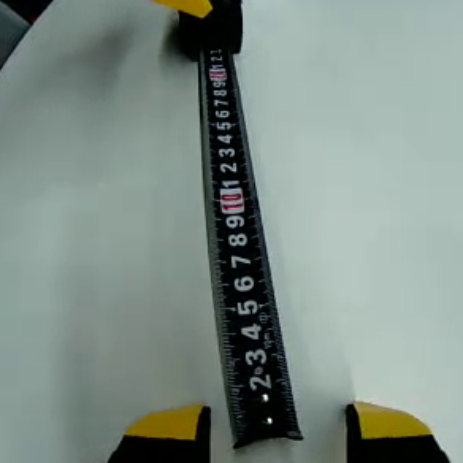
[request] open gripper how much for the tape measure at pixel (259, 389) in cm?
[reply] 2.3cm
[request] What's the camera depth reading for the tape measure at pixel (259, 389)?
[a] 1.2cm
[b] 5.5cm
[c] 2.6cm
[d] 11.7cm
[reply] d
